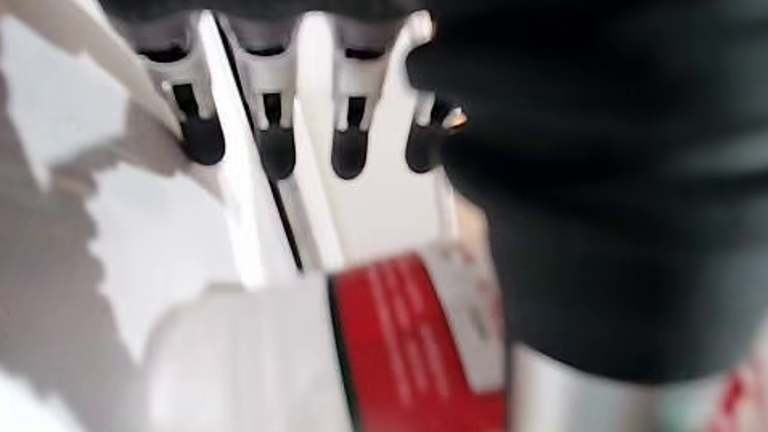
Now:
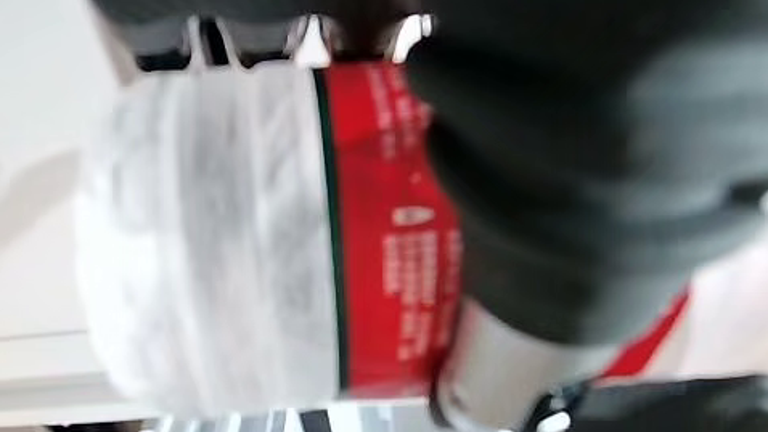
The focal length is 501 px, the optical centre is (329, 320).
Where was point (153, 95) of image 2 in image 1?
moved
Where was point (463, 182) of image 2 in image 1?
on the gripper
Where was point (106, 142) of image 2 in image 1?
moved
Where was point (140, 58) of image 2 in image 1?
on the gripper
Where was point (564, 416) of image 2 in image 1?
on the gripper
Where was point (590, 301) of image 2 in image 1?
on the gripper
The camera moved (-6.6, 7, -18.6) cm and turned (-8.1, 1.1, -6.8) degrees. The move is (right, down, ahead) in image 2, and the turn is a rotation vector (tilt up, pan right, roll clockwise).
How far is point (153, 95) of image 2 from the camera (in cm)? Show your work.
In image 1: it moved, so can't triangulate
Estimated depth ≈ 8.7 cm
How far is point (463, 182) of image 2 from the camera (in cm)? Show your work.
In image 1: it moves with the camera, so can't triangulate
Estimated depth ≈ 6.1 cm
